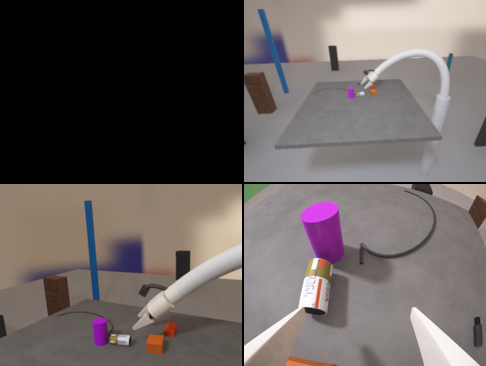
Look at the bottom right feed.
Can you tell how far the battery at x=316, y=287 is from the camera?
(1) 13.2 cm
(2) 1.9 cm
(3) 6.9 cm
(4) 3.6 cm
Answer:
1
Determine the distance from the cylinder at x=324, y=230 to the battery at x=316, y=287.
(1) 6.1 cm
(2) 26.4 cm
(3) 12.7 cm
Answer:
1
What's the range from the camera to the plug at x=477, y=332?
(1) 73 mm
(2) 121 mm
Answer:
2
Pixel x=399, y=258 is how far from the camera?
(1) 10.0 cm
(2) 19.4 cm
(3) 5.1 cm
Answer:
2
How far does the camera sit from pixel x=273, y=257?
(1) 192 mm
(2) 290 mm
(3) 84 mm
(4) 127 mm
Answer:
1
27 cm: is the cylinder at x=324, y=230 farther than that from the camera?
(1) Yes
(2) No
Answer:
2
